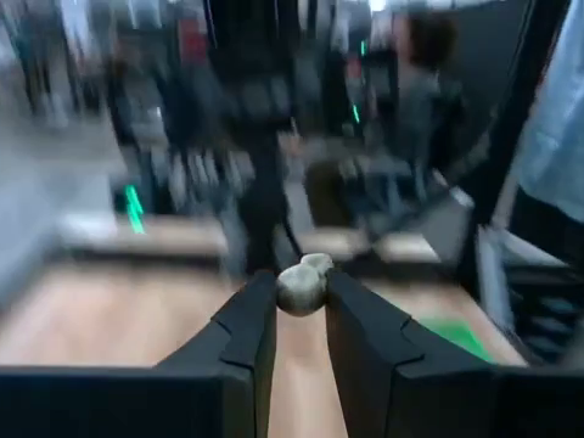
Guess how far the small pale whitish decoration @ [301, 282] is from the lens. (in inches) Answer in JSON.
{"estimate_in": 4.2}

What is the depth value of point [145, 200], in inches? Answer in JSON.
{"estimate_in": 73.7}

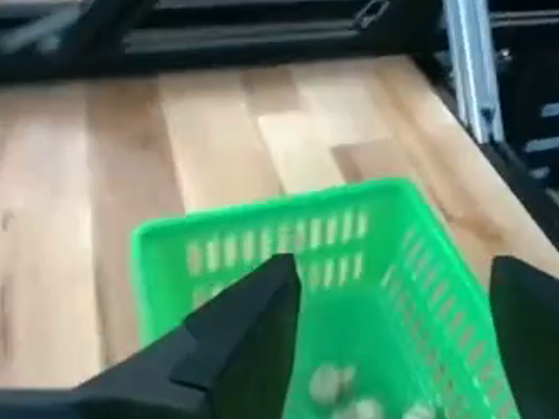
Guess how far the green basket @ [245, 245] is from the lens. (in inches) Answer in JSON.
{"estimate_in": 8.8}

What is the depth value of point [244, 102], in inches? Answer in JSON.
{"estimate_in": 13.9}

